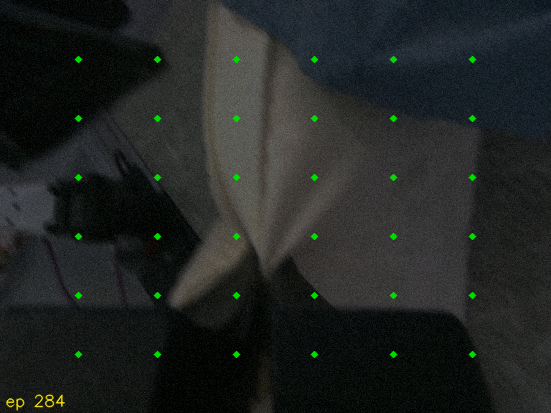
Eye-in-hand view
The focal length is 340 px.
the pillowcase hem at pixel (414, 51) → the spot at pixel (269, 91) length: 0.06 meters
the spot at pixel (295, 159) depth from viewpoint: 0.12 meters
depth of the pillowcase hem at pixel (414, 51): 0.13 meters
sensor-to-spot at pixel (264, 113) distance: 0.13 meters
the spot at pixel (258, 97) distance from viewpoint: 0.13 meters
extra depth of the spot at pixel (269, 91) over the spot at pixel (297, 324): 0.09 meters
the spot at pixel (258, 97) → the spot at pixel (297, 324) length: 0.11 meters
